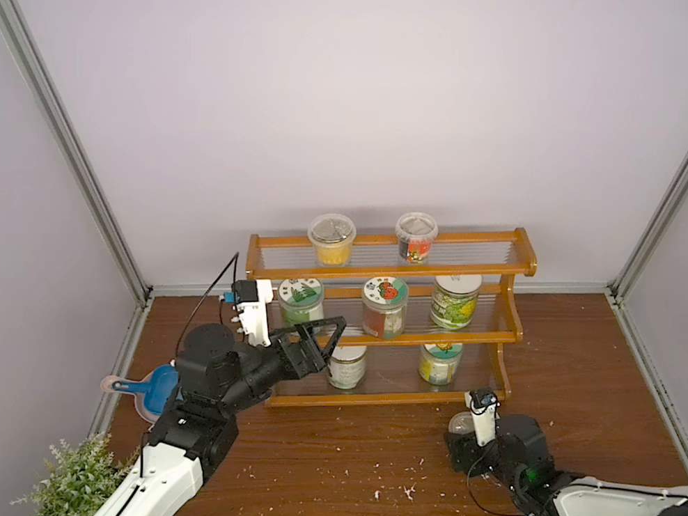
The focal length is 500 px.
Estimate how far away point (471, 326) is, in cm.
98.2
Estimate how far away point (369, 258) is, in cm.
90.0
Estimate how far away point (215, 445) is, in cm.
57.2
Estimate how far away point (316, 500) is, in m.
0.90
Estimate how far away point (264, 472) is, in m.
0.94
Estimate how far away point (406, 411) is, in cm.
102.5
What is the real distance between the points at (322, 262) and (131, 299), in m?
0.64
